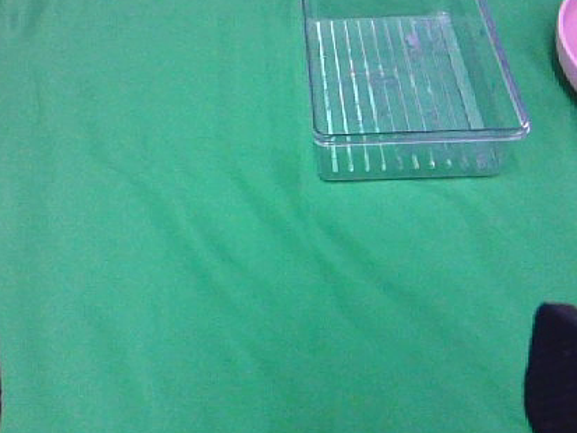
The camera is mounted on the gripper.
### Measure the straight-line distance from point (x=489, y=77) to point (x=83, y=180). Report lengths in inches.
11.4

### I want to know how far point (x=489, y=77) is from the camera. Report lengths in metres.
0.484

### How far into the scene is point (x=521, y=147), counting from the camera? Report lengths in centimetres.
48.1

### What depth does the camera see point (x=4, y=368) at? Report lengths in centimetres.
38.0

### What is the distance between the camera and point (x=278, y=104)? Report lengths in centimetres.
50.3

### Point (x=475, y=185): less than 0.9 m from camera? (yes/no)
Yes.

